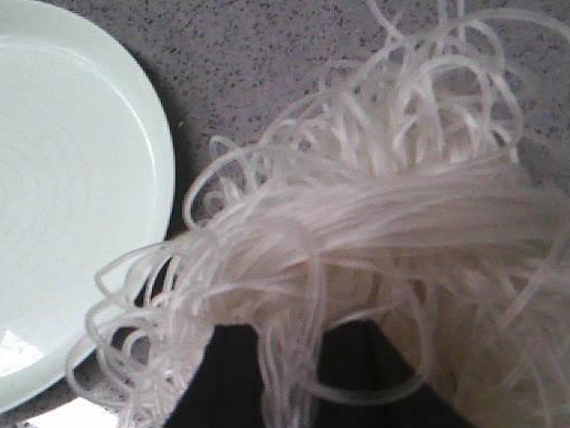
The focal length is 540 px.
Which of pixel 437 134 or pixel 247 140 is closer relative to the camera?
pixel 437 134

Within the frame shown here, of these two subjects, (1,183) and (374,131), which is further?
(1,183)

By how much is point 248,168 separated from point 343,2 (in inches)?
3.89

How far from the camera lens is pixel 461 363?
0.115 meters

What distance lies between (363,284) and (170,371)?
2.46 inches

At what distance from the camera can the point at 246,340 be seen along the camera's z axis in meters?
0.097

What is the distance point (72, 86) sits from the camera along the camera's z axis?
9.59 inches

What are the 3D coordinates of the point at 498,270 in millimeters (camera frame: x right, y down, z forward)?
(47, 13, 121)

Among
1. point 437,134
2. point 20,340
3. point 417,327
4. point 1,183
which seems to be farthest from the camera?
point 1,183

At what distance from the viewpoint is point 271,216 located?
12.7 centimetres

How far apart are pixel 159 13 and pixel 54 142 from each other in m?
0.079

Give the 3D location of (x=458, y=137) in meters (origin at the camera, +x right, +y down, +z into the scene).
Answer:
(0.043, -0.019, 0.135)

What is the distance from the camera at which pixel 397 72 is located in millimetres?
151

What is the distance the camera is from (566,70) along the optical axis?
9.78 inches

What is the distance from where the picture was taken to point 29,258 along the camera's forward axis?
0.730ft

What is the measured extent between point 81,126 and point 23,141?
0.026 meters

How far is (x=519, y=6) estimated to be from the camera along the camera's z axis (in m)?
0.260

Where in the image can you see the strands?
[397, 220]
